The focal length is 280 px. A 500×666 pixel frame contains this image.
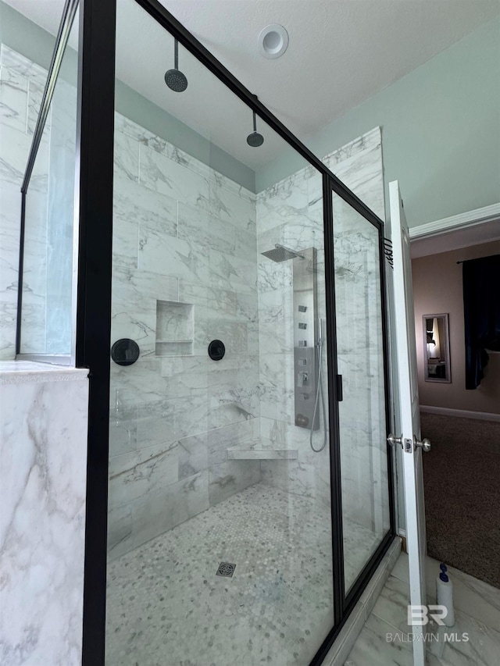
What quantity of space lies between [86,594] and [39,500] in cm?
20

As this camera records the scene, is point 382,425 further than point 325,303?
Yes

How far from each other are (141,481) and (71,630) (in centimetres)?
34

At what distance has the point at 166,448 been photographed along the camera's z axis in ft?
2.80

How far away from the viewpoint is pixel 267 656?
37.7 inches

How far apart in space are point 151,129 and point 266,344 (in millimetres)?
812

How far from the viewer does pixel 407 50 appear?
1.61 meters

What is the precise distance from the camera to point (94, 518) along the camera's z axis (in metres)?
0.46

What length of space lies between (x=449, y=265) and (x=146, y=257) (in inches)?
212

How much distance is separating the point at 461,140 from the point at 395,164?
13.4 inches

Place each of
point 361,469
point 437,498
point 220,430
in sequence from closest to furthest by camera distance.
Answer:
point 220,430, point 361,469, point 437,498

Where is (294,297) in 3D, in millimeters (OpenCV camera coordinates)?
(205, -164, 1258)

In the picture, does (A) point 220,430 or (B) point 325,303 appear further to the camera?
(B) point 325,303

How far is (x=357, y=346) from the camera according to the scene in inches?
62.7

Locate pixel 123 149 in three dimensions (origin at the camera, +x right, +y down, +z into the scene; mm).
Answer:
(-303, -438, 657)

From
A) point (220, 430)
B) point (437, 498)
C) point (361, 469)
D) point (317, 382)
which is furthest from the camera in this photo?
point (437, 498)

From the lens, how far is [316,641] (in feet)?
3.49

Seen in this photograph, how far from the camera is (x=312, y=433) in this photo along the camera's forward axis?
126 cm

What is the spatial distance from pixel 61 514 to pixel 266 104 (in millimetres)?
2487

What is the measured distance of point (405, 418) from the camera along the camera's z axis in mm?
1076

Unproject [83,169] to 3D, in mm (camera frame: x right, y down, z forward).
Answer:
(-308, -304, 511)

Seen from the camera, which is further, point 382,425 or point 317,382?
point 382,425

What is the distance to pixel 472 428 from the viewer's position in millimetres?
3879
